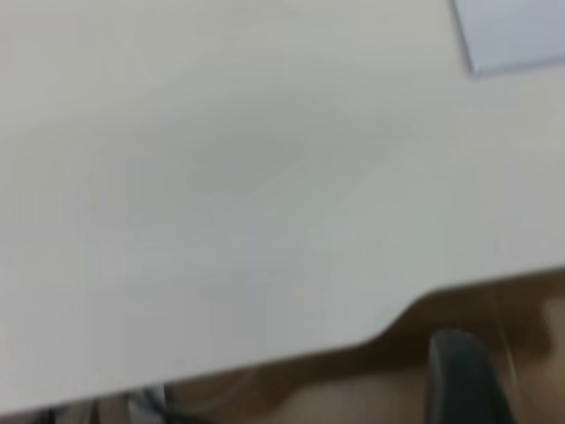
Verify: the spot at (x=131, y=39) has smaller depth from the camera than the spot at (x=528, y=350). (Y/N) Y.
Estimate the camera's range to the bag seen at (x=554, y=2). Roughly 50.6 cm.
Report the point-to-point distance between the bag seen at (x=554, y=2) and the spot at (x=55, y=367). Around 42.5 cm.
What depth would a depth sensor at the camera report for the spot at (x=55, y=367)? I'd estimate 43.9 cm.
how far away is the spot at (x=403, y=204) from the camera in this shot It's 46.7 cm away.
How far does the spot at (x=97, y=307) lie from the point of view of this shot? The spot at (x=97, y=307) sits about 44.9 cm away.
What distance is the spot at (x=47, y=185) from the camera at? I'd say 47.1 cm.
